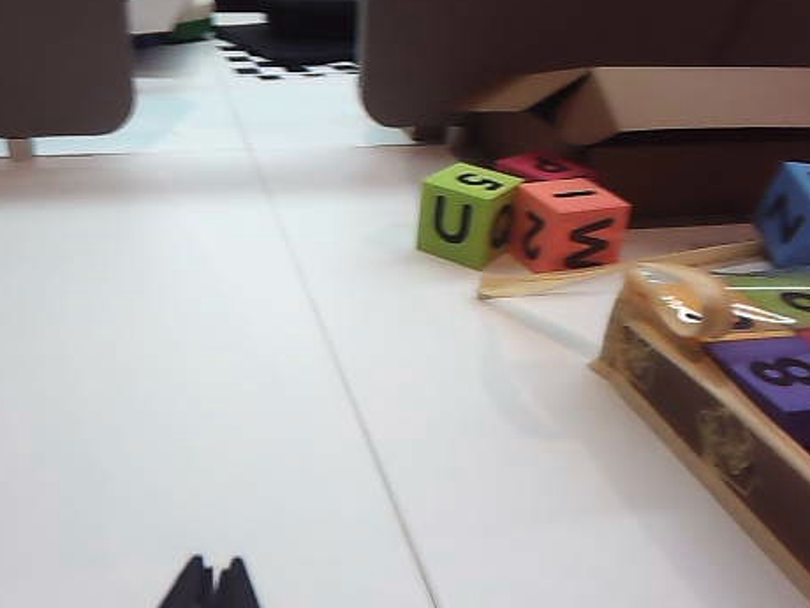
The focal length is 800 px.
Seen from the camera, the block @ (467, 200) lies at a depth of 52.5 cm.
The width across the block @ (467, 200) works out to 6.2 cm.
